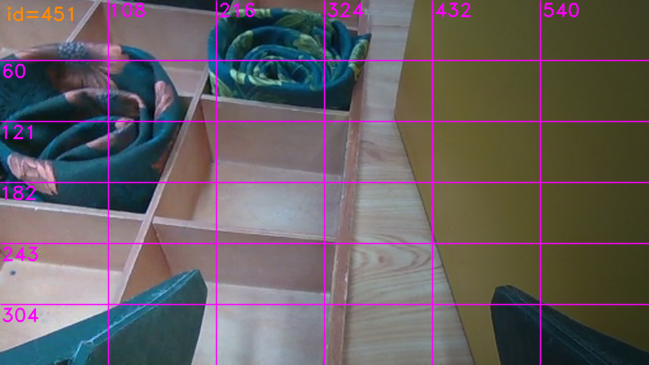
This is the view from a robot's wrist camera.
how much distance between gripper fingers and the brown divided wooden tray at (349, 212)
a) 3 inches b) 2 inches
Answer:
a)
